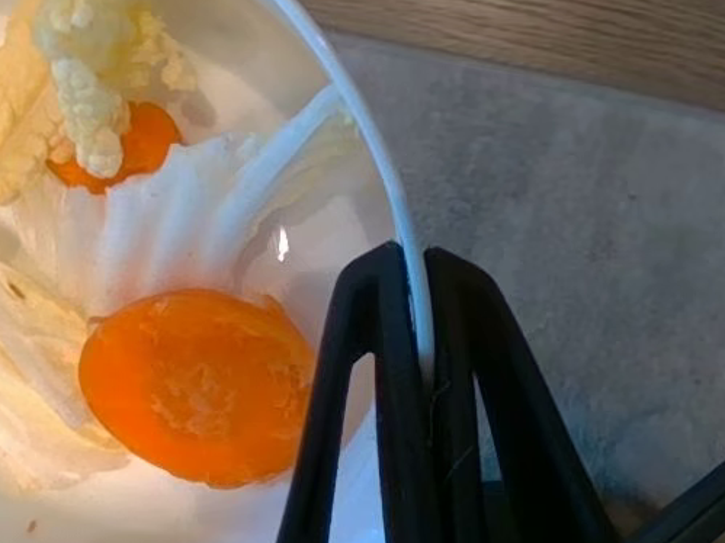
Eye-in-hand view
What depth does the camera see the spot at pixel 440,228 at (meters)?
~0.747 meters.
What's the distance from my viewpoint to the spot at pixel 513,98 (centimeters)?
~73.7 centimeters.
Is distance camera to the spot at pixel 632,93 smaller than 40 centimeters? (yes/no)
No.
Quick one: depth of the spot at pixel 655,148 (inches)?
~28.7 inches.
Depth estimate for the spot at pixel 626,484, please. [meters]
~0.795 meters.
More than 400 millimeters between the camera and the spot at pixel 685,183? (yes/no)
Yes.
